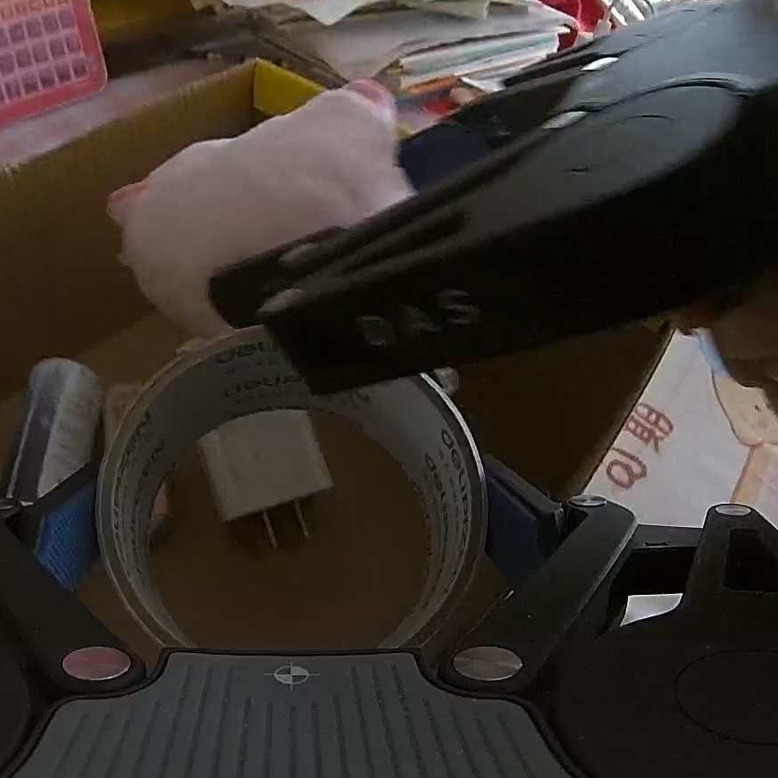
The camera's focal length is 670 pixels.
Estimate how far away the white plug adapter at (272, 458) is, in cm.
24.6
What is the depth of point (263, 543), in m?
0.251
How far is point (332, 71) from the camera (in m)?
0.520
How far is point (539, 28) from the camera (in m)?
0.573
